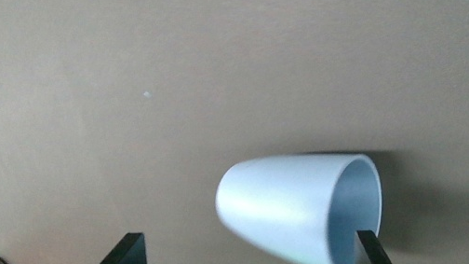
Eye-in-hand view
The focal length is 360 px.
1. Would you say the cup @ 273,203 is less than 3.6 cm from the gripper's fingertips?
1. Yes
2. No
2
